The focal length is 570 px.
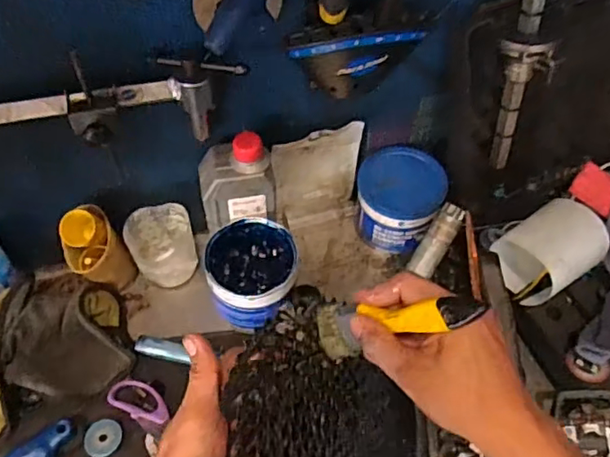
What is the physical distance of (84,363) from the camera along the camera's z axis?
0.64 metres

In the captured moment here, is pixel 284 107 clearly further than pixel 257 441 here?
Yes

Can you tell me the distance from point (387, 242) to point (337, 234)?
0.07 metres

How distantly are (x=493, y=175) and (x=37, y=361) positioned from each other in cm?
57.2

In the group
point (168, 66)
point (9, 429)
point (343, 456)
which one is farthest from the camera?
point (9, 429)

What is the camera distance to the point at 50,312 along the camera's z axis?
63.6cm

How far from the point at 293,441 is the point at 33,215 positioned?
0.39 meters

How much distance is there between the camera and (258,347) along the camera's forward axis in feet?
1.45

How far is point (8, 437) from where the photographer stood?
0.58 m

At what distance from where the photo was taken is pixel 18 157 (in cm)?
56.5

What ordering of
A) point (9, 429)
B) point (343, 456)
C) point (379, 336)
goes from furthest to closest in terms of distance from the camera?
1. point (9, 429)
2. point (343, 456)
3. point (379, 336)

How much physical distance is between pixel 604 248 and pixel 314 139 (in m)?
0.34

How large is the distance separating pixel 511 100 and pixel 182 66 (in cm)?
33.7

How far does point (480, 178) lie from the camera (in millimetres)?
703

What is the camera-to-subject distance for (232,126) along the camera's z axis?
0.61 metres

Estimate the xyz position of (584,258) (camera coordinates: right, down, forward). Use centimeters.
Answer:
(29.2, 3.1, 59.6)

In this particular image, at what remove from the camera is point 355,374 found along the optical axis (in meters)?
0.48

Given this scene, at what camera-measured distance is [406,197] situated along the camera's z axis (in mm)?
659

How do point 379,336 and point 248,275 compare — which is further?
point 248,275

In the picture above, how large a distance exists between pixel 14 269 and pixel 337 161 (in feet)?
1.28

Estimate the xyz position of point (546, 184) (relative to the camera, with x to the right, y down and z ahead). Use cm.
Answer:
(30.7, -5.7, 72.4)

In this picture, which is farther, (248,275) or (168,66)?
(248,275)

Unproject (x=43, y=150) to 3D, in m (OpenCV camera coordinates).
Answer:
(-0.264, -0.079, 0.573)
